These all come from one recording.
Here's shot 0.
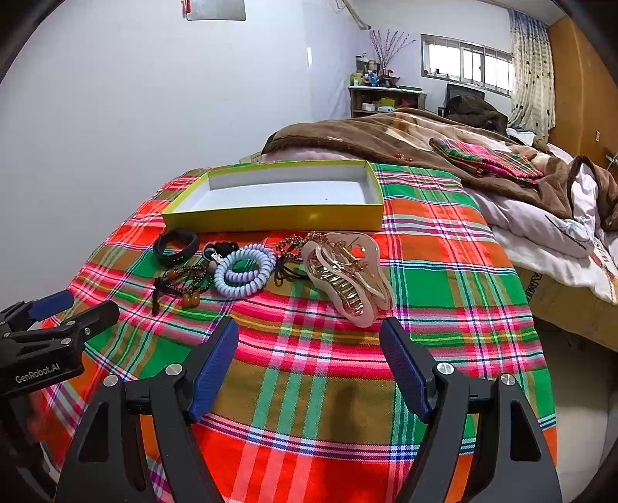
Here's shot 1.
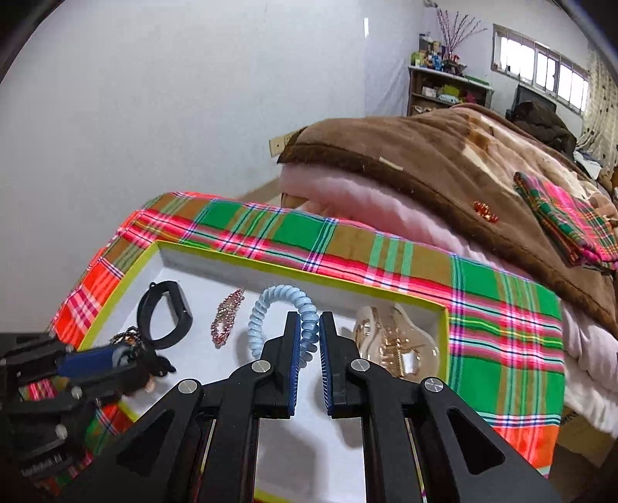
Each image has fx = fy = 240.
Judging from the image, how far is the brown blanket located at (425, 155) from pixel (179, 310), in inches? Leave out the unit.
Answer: 16.7
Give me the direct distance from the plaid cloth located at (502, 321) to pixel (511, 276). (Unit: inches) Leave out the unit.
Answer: 2.6
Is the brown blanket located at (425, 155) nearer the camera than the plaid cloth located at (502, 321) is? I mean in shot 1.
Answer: nope
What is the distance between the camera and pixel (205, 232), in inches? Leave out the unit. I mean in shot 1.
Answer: 10.5
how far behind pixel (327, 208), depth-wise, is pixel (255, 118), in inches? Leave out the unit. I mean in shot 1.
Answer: 20.3
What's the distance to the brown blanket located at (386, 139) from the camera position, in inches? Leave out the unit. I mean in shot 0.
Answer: 24.6
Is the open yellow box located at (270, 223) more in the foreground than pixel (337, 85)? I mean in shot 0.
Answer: yep
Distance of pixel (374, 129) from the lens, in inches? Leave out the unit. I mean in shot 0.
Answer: 25.9
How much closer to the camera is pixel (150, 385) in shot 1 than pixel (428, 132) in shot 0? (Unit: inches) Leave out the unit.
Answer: 26.4
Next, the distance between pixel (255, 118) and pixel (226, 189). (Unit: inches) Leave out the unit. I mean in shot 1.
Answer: 13.7
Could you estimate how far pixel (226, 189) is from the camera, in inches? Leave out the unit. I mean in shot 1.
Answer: 39.3
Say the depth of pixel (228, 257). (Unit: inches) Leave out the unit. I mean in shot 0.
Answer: 8.5
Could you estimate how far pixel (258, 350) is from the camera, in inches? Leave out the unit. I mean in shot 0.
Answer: 6.2
